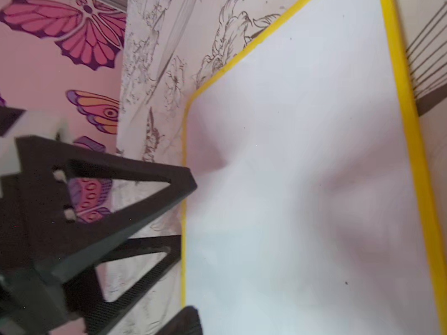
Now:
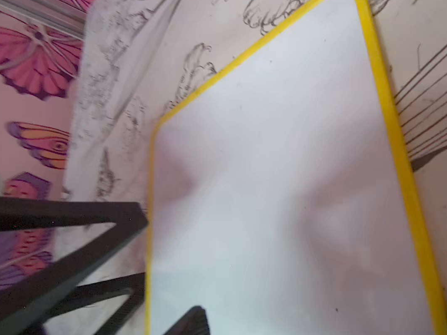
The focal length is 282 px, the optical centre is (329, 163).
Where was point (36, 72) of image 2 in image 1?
[87, 43]
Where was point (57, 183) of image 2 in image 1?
[111, 146]
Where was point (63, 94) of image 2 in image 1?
[111, 64]
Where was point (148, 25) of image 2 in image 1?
out of view
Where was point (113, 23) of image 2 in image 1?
out of view
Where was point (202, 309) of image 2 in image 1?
moved
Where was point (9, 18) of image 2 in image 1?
out of view
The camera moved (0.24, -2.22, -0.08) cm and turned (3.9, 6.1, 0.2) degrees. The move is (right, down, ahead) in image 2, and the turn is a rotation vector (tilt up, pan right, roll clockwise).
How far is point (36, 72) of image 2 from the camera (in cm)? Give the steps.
Match in image 1: (87, 43)
Lens distortion: small, but non-square pixels can throw off triangulation
Depth by eye ≈ 44.7 cm
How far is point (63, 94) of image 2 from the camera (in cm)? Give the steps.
Match in image 1: (111, 64)
Lens distortion: small, but non-square pixels can throw off triangulation
Depth by eye ≈ 46.9 cm
